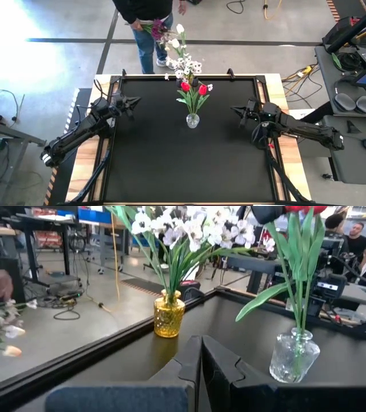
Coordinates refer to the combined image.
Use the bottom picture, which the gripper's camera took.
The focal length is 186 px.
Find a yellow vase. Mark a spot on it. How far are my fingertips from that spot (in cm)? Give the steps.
Where the fingertips would meet: pixel (202, 343), depth ≈ 11.0 cm
Yellow vase: pixel (169, 318), depth ≈ 41.2 cm
Ahead = object depth - fingertip depth = 41.2 - 11.0 = 30.2 cm
Right of the fingertips ≈ -4.4 cm
Down from the fingertips ≈ -0.2 cm
Total distance = sqrt(ahead^2 + right^2 + down^2) = sqrt(30.2^2 + (-4.4)^2 + (-0.2)^2) = 30.5 cm
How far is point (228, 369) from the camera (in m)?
0.066
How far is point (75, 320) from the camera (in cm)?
208.5
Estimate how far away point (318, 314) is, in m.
0.651
